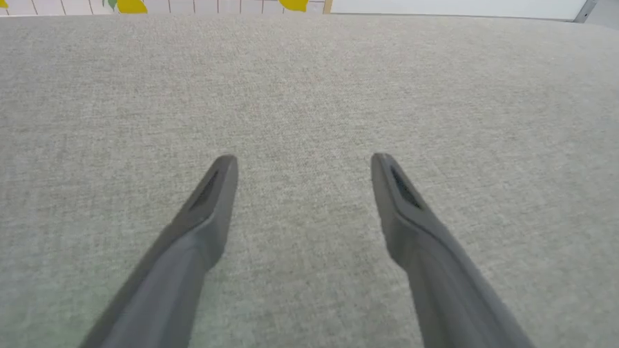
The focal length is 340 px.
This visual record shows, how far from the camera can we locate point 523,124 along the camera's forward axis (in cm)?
18.6

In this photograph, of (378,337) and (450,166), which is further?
(450,166)

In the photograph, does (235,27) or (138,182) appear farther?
(235,27)

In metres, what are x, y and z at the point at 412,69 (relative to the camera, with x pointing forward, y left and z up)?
(0.208, -0.063, 0.065)

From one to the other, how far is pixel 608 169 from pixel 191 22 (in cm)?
24.4

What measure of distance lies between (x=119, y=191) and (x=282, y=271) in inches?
2.34

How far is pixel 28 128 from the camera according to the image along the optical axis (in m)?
0.120

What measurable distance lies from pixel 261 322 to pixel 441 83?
0.170 meters

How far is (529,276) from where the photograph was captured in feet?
0.391

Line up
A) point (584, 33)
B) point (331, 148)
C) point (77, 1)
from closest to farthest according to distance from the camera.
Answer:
point (331, 148) < point (584, 33) < point (77, 1)

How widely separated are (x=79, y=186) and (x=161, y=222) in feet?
0.104

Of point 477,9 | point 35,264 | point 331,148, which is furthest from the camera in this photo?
point 477,9

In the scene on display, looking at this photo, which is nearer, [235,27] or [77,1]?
[235,27]

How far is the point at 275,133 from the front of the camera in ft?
0.470

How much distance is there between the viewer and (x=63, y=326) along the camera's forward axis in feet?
0.270

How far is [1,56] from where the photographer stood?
150 mm

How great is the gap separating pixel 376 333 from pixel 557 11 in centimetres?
146.6

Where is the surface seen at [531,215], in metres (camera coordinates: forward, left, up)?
(0.138, -0.087, -0.016)

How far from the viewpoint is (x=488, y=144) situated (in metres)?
0.166

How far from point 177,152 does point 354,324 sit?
8.3cm

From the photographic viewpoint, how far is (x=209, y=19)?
21.3 centimetres

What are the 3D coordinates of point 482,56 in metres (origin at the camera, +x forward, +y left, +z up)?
(0.246, -0.126, 0.086)

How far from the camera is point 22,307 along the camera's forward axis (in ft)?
0.272
